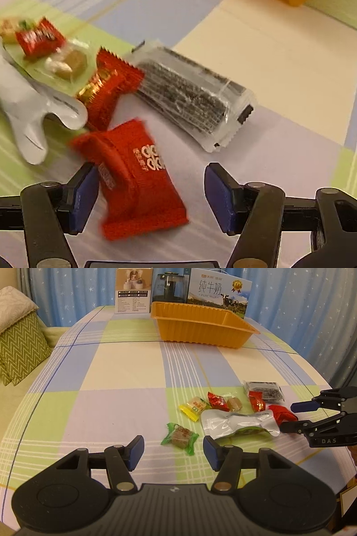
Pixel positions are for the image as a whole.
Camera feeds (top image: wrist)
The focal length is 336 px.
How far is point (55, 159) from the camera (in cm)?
18.0
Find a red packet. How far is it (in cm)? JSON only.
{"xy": [137, 179], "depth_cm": 14.4}
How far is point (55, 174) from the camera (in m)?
0.173
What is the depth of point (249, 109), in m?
0.195
